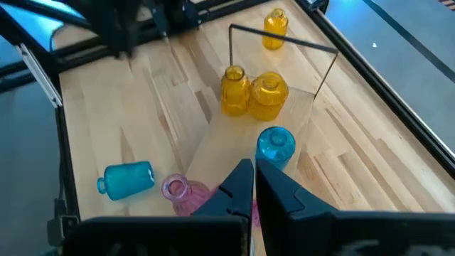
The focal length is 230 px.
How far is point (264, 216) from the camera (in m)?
0.08
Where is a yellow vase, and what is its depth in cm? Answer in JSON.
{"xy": [234, 81], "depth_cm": 41.4}
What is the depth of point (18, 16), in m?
0.52
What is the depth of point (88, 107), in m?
0.58
